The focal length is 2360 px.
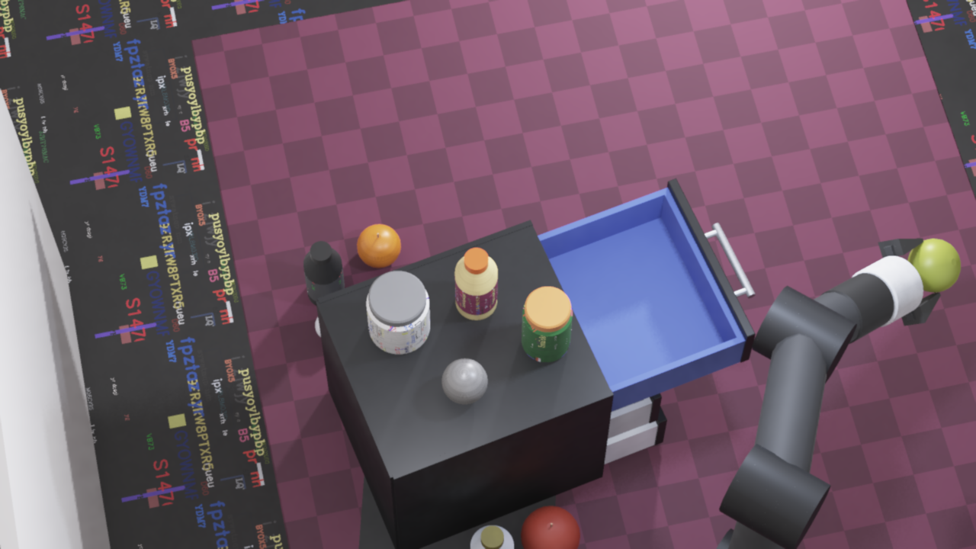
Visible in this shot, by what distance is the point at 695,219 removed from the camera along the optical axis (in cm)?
305.8

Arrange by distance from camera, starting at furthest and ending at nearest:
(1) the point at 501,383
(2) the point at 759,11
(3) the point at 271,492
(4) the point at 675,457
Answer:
(3) the point at 271,492, (2) the point at 759,11, (4) the point at 675,457, (1) the point at 501,383

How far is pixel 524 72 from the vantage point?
11.398ft

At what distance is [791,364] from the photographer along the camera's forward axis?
2861 mm

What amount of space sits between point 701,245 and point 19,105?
5.432 ft

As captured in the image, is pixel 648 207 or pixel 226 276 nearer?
pixel 648 207

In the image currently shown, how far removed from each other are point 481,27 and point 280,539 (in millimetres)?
947

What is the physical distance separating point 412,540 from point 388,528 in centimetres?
4.3

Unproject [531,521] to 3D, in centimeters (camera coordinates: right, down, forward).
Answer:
(5.7, 32.4, 310.4)

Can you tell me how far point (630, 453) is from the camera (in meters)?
3.202

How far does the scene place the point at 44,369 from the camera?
335.1 cm

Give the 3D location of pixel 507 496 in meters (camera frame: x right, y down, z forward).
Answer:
(0.026, 0.292, 3.110)

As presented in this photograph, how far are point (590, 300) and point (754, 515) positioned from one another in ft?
1.552

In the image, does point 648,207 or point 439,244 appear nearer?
point 648,207

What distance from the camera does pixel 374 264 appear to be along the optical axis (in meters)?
3.301

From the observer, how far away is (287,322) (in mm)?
3296

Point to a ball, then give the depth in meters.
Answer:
(464, 381), 2.888 meters

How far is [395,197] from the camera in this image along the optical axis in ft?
11.097
